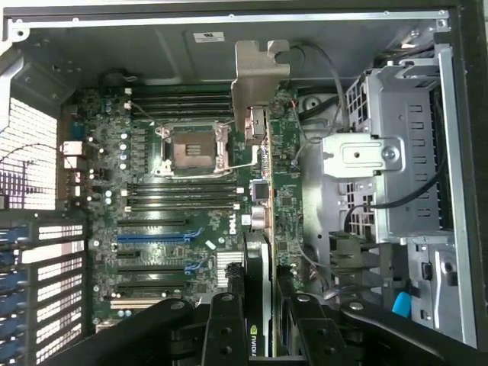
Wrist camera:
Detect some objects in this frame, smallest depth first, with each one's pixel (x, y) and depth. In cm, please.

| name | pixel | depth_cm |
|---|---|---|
| black cable | [434, 179] | 28.0 |
| blue plastic tab | [402, 306] | 29.2 |
| black cable | [332, 67] | 32.5 |
| blue PCIe slot | [173, 237] | 39.3 |
| green motherboard | [171, 187] | 39.8 |
| black cable | [310, 113] | 41.9 |
| black cable | [316, 89] | 42.4 |

